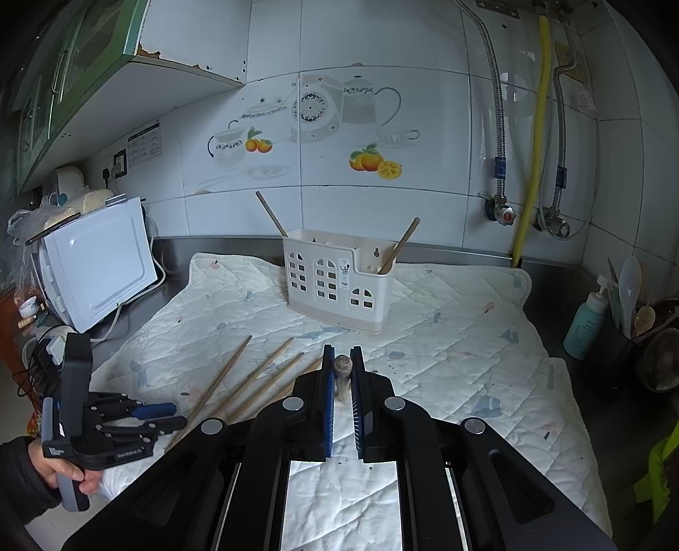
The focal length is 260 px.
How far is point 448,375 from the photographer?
0.331m

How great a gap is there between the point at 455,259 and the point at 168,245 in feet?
2.412

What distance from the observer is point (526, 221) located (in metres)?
0.405

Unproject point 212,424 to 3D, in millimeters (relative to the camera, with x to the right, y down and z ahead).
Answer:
(-38, 41, 64)

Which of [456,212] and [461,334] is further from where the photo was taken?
[456,212]

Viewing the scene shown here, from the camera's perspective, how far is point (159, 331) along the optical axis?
0.415 m

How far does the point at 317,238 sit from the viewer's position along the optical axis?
18.70 inches

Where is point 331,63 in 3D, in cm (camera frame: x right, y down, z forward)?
(-1.4, -43.3, 36.5)

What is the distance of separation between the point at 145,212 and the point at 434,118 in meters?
0.797

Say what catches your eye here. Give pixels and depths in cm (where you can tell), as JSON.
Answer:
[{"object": "tiled wall", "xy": [525, 148], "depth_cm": 35.3}, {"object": "white microwave", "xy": [98, 263]}, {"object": "teal soap bottle", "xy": [587, 321]}]

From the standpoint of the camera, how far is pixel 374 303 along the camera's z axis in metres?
0.406

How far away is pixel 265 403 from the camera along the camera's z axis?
29.6cm

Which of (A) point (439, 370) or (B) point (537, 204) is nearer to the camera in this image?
(A) point (439, 370)

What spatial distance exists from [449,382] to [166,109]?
0.824 metres

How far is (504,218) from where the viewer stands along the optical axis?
1.210ft

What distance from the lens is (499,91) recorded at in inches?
11.29

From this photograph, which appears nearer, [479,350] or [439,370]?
[439,370]

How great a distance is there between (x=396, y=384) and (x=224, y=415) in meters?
0.225
